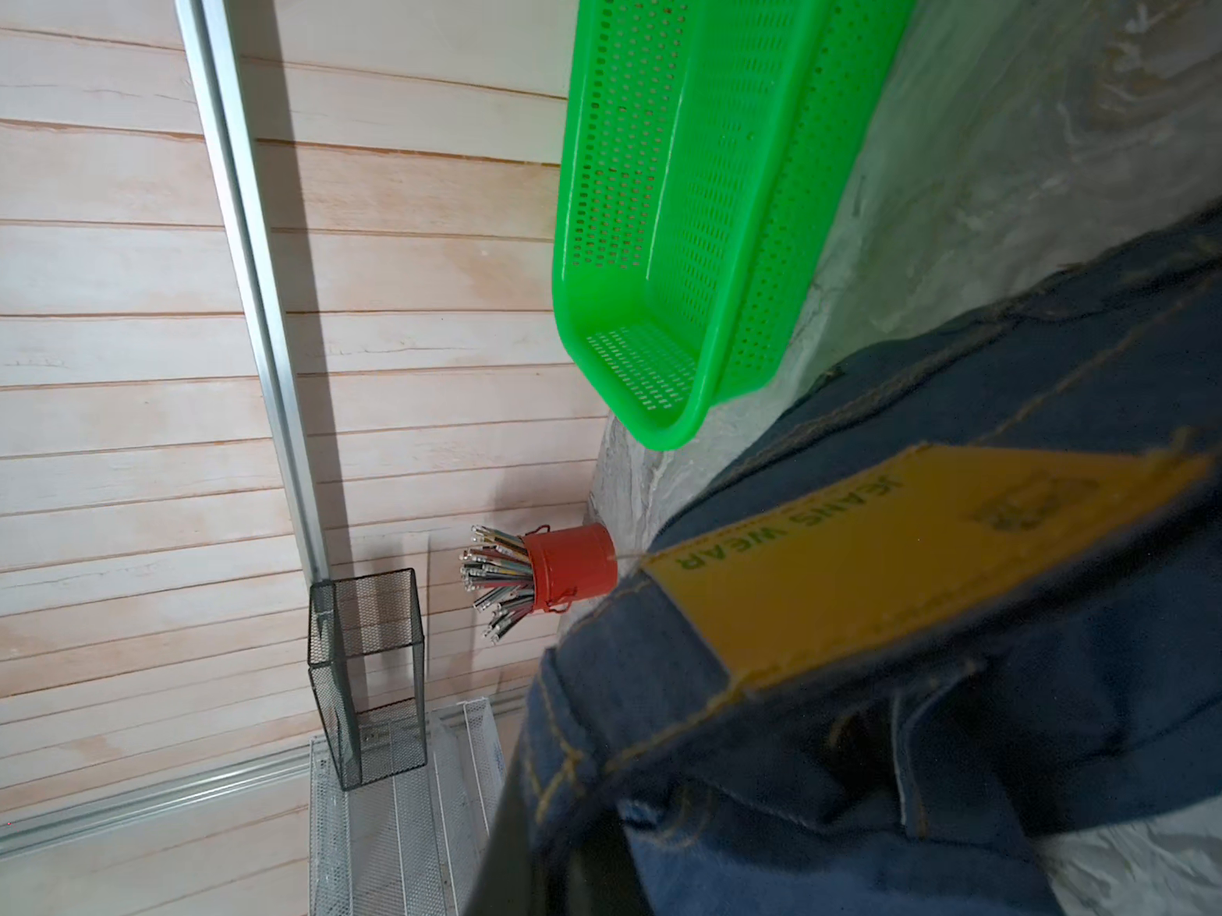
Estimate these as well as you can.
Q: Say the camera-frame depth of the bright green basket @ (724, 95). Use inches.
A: 15.8 in.
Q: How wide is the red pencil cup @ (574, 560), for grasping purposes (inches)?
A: 4.3 in.
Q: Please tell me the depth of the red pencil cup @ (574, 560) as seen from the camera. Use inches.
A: 26.0 in.
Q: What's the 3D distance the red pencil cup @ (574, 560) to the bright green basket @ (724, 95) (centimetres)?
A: 47.3 cm.
